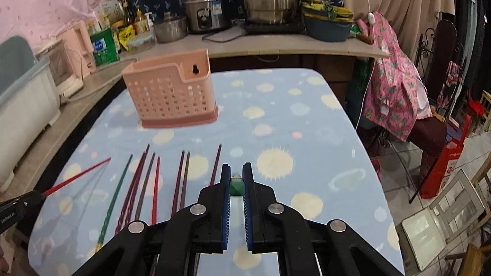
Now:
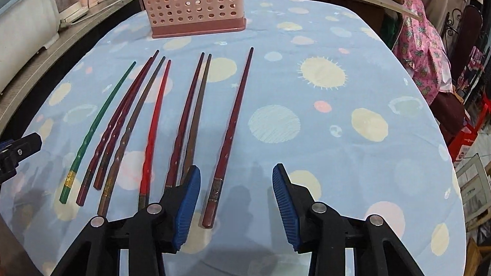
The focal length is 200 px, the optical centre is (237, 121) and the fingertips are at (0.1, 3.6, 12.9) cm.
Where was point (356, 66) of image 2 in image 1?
[306, 150]
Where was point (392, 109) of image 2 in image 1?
[331, 187]
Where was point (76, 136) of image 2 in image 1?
[96, 217]
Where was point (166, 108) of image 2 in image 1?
[160, 201]
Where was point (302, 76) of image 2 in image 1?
[257, 170]
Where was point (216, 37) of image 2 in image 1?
[193, 132]
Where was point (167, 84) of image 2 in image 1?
[159, 180]
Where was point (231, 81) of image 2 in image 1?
[204, 178]
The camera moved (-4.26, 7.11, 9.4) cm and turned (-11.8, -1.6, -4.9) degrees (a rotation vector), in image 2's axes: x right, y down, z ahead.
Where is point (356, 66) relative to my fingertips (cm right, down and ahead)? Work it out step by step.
In image 1: (306, 150)
Lens distortion: too large to triangulate
Depth ≈ 24.2 cm
Right of the camera ≈ 17.1 cm
Down from the camera ≈ -7.8 cm
From the fingertips = (right, down, depth) − fingertips = (17.1, -7.8, 24.2) − (0.1, 3.6, 12.9) = (17.0, -11.4, 11.3) cm
Between the fingers? no
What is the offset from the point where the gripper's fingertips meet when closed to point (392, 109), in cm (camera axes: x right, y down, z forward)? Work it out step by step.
In image 1: (331, 187)
Lens distortion: too large to triangulate
Depth ≈ 18.8 cm
Right of the camera ≈ 18.8 cm
Down from the camera ≈ -1.5 cm
From the fingertips = (right, down, depth) − fingertips = (18.8, -1.5, 18.8) − (0.1, 3.6, 12.9) = (18.7, -5.1, 5.9) cm
Between the fingers? no
